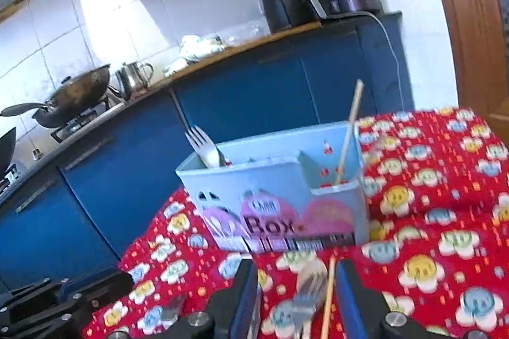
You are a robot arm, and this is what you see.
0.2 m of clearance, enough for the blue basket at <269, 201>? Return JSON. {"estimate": true}
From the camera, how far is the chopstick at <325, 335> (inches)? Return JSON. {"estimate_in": 7.7}
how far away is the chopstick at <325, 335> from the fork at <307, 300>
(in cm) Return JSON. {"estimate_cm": 3.6}
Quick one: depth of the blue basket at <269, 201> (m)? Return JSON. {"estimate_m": 0.265}
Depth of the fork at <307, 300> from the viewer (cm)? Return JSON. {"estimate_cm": 22.3}
